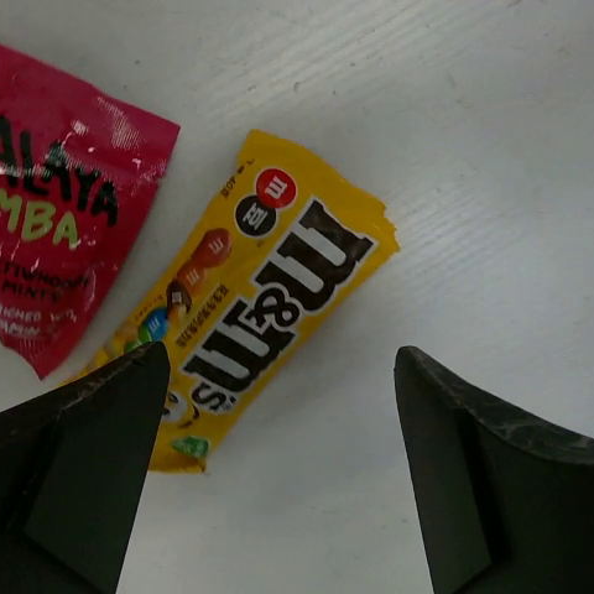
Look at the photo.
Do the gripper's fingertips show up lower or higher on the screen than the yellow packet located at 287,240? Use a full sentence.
The gripper's fingertips are lower in the photo.
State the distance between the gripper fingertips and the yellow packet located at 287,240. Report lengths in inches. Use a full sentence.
The yellow packet located at 287,240 is located 1.4 inches from the end effector's fingertips.
